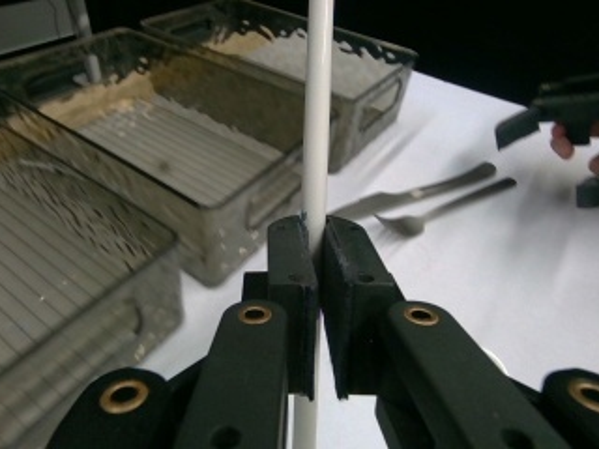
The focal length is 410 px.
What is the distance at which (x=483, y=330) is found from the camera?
286 millimetres

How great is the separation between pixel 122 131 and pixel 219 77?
4.53 inches

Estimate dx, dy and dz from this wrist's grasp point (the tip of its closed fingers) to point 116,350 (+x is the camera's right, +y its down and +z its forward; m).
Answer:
(-0.100, 0.060, 0.096)

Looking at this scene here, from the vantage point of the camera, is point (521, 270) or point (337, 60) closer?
point (521, 270)

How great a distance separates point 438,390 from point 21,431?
0.658 ft

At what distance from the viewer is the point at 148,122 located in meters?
0.417

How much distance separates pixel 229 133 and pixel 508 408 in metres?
0.389

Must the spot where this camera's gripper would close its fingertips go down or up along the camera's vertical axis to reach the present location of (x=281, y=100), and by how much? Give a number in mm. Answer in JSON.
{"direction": "up", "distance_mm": 115}

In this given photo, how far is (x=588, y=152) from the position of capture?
0.469 meters

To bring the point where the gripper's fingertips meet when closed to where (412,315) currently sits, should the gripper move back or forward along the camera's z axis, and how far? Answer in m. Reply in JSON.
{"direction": "back", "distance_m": 0.041}

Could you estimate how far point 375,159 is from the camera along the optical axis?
1.365ft

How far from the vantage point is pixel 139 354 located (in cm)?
23.2

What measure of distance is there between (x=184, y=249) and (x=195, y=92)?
20.8 cm

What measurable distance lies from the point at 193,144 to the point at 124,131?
0.241 ft

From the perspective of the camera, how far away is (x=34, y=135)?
302 mm

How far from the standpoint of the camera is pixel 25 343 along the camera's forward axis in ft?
0.765

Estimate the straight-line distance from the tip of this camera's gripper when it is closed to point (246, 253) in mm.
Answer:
186

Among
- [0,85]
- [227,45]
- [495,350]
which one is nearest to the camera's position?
[495,350]

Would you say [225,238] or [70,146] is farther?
[70,146]

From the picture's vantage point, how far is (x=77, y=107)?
0.395 m

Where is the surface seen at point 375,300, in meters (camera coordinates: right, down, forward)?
(0.014, 0.014, 0.077)

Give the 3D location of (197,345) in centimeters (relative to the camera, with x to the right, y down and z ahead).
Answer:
(-6.4, 7.6, 25.2)

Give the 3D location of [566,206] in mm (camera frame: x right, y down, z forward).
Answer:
(251, -17, 395)

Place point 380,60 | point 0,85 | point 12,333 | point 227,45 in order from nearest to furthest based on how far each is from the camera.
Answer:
1. point 12,333
2. point 0,85
3. point 380,60
4. point 227,45

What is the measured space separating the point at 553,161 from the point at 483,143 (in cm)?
7.2

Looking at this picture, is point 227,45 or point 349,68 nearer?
point 349,68

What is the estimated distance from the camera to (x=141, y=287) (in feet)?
0.659
